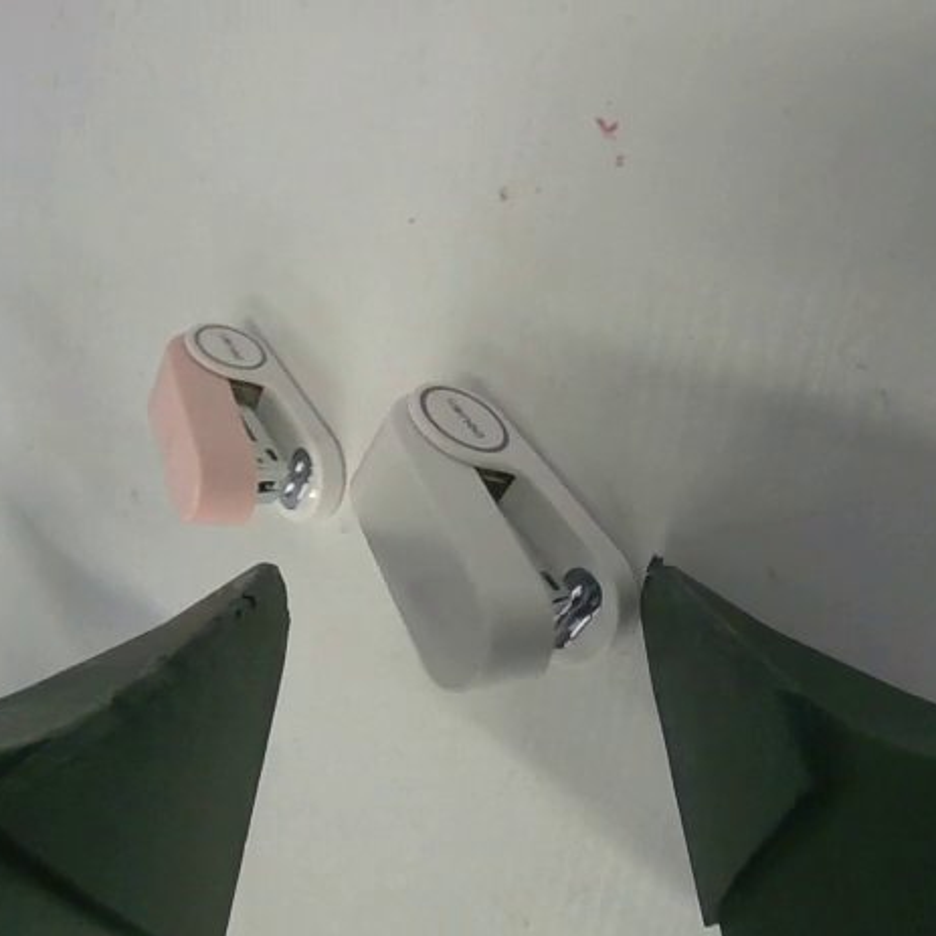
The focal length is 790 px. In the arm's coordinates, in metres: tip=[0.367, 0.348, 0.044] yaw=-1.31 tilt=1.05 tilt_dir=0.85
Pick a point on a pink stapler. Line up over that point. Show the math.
Pink stapler: at (243, 443)
Spot straight below the gripper: (466, 583)
Gap right in the image ≈ -0.081 m
Gap up in the image ≈ 0.026 m
Image right, in the arm's axes = (cos(yaw), sin(yaw)) = (cos(-1.31), sin(-1.31)) = (0.258, -0.966)
Image up, in the arm's axes = (-sin(yaw), cos(yaw)) = (0.966, 0.258)
Move = gap right * image right + gap up * image up = -0.081 * (0.258, -0.966) + 0.026 * (0.966, 0.258) = (0.004, 0.085) m
Target = tip + move = (0.367, 0.348) + (0.004, 0.085) = (0.371, 0.433) m
Distance to move = sqrt(0.004^2 + 0.085^2) = 0.085 m
Lined up before the move (within 0.02 m)? 0.085 >= 0.02, so no
